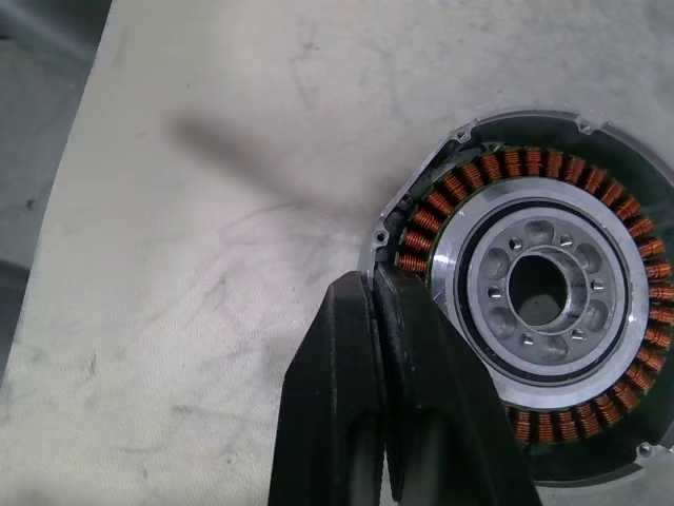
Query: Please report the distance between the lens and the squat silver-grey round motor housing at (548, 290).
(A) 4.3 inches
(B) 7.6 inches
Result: A
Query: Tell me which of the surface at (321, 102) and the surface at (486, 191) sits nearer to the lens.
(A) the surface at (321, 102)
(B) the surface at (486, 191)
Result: B
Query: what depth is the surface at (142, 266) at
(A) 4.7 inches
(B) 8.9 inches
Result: A
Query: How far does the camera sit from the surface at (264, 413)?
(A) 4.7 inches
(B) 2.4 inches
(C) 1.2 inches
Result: A
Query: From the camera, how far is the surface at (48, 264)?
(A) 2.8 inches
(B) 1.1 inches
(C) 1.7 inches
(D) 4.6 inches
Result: D
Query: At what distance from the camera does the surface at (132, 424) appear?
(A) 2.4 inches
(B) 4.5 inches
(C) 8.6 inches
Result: B
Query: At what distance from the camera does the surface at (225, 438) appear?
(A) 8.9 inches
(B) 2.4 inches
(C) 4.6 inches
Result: C
